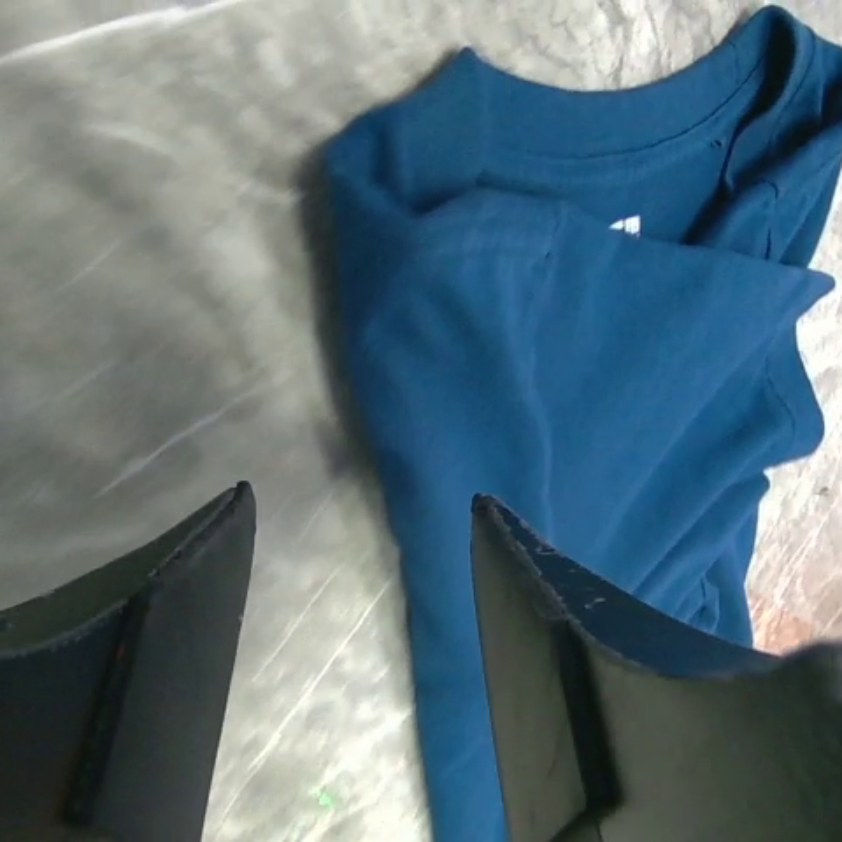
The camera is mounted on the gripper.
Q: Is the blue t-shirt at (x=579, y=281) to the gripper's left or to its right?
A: I'm going with right.
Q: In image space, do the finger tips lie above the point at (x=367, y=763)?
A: Yes.
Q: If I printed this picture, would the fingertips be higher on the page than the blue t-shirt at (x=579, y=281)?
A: No.
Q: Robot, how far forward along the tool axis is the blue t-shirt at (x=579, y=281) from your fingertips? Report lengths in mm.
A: 86 mm in the pointing direction.
